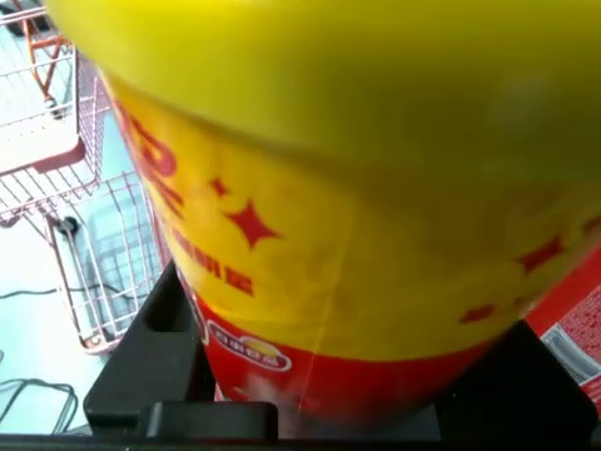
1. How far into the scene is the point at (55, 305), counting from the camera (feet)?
4.0 ft
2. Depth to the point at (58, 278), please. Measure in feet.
4.0 ft
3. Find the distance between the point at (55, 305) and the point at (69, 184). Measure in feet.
2.3 ft
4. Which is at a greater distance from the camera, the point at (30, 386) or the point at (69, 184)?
the point at (30, 386)
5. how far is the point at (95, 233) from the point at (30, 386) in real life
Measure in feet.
1.6 ft
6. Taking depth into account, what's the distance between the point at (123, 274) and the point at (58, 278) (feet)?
0.6 ft
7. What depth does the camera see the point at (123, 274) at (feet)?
4.1 ft
